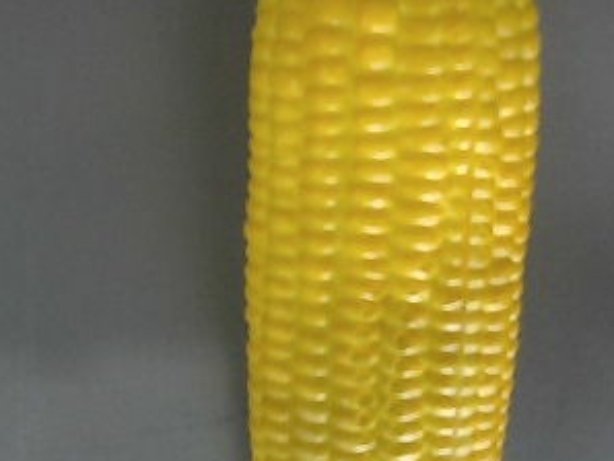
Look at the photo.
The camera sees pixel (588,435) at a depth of 0.209 m.
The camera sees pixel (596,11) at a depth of 0.190 m.
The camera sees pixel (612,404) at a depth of 0.207 m.
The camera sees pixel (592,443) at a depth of 0.209 m.
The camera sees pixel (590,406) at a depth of 0.207 m.
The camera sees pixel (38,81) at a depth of 0.190 m.
